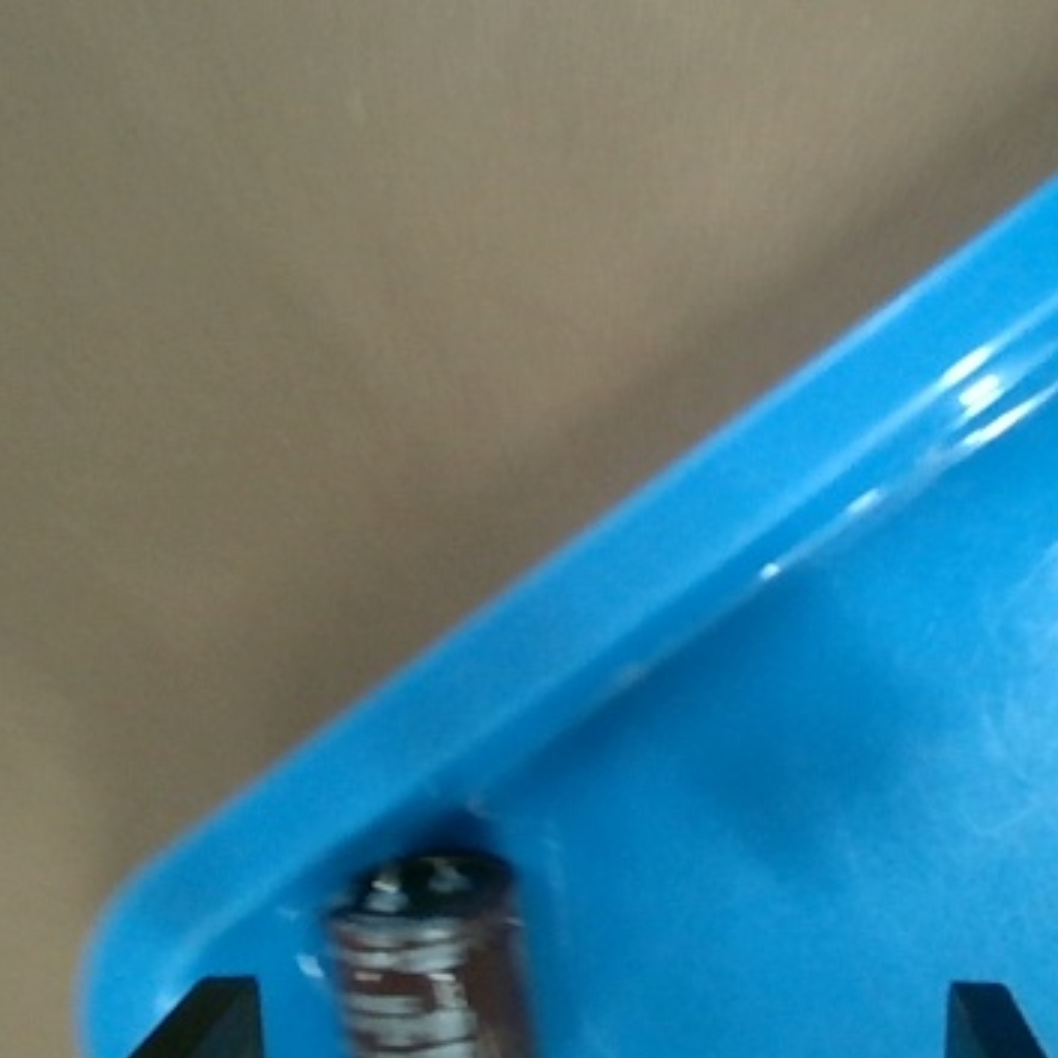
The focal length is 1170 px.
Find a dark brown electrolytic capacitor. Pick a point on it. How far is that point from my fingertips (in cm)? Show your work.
Where the fingertips would meet: at (605, 1045), depth ~ 16.4 cm
Dark brown electrolytic capacitor: at (424, 936), depth ~ 16.0 cm
Forward = object depth - fingertip depth = 16.0 - 16.4 = -0.4 cm
Right of the fingertips ~ -2.5 cm
Down from the fingertips ~ -1.7 cm
Distance = sqrt(forward**2 + right**2 + down**2) = sqrt((-0.4)**2 + (-2.5)**2 + (-1.7)**2) = 3.0 cm
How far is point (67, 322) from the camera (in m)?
0.176
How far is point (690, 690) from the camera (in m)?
0.179
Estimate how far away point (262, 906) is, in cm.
16.5
